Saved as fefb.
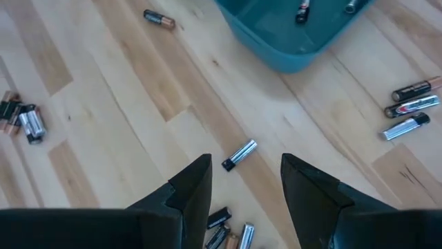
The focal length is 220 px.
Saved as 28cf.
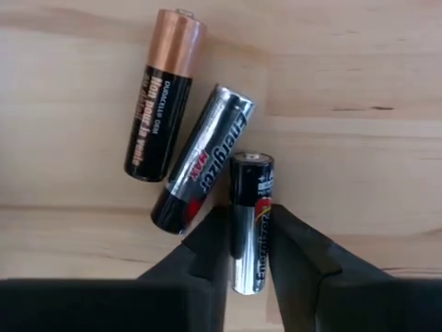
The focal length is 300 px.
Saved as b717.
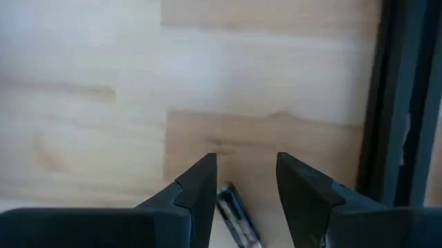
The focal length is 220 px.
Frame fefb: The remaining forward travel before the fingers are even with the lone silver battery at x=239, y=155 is fifteen centimetres.
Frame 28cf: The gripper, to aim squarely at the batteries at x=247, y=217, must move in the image up.
